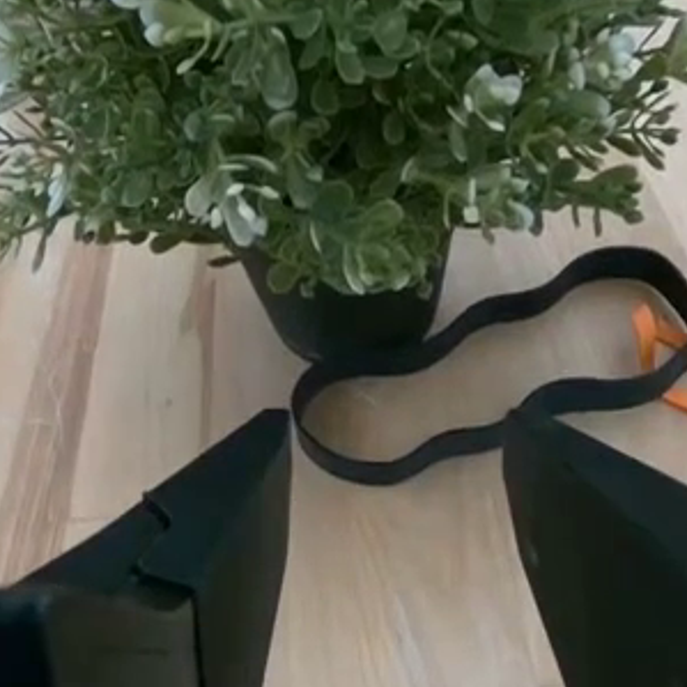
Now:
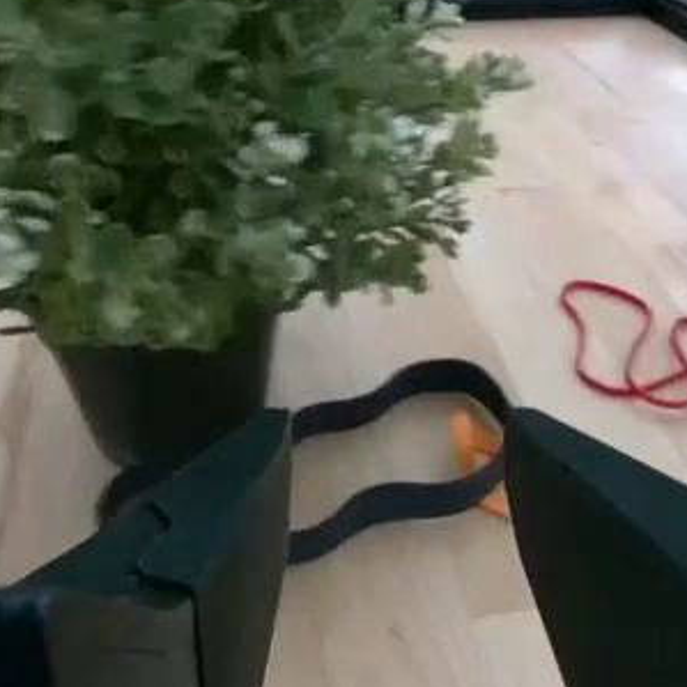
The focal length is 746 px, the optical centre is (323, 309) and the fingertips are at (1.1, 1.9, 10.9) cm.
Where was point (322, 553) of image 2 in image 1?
[489, 449]
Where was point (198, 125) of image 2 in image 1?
[412, 68]
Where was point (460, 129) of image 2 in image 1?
[679, 34]
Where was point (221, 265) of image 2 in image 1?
[439, 213]
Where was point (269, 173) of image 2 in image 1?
[488, 117]
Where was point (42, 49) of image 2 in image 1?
[266, 17]
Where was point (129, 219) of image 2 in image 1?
[342, 168]
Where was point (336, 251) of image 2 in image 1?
[544, 180]
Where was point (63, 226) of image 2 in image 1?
[282, 181]
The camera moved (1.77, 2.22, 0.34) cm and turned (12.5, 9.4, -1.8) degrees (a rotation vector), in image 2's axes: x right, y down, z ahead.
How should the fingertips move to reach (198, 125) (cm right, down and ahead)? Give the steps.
Match in image 1: (412, 68)
Lens distortion: small
Corrected for the turn = (412, 68) rotated by (-12.5, -9.4, 1.8) degrees = (292, 241)
Shift in y = 241 - 125 = 116 px
Pixels from centre = 241 - 309 = -68 px
Depth = (focal length · move down - pixels from centre · move ahead) / shift = (746 · 2.22 - (-68) · 0.34) / 116 = (1656.12 - (-23.12)) / 116 = 1679.24 / 116 = 14.5 cm
Right of the camera = (x - centre x) · depth / focal length = (198 - 323) · 14.5 / 746 = -2.4 cm
Down from the camera = (y - centre y) · depth / focal length = (125 - 309) · 14.5 / 746 = -3.6 cm
From the fingertips = (right, down, depth) - fingertips = (-2.4, -3.6, 14.5) - (1.1, 1.9, 10.9) = (-3.5, -5.5, 3.6) cm
Would closing now pinch that exact spot? no
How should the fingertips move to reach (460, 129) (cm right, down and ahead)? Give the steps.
Match in image 1: (679, 34)
Lens distortion: small
Corrected for the turn = (679, 34) rotated by (-12.5, -9.4, 1.8) degrees = (530, 227)
Shift in y = 227 - 129 = 98 px
Pixels from centre = 227 - 309 = -82 px
Depth = (focal length · move down - pixels from centre · move ahead) / shift = (746 · 2.22 - (-82) · 0.34) / 98 = (1656.12 - (-27.88)) / 98 = 1684 / 98 = 17.2 cm
Right of the camera = (x - centre x) · depth / focal length = (460 - 323) · 17.2 / 746 = 3.2 cm
Down from the camera = (y - centre y) · depth / focal length = (129 - 309) · 17.2 / 746 = -4.2 cm
From the fingertips = (right, down, depth) - fingertips = (3.2, -4.2, 17.2) - (1.1, 1.9, 10.9) = (2.1, -6.1, 6.3) cm
Would closing now pinch that exact spot? no
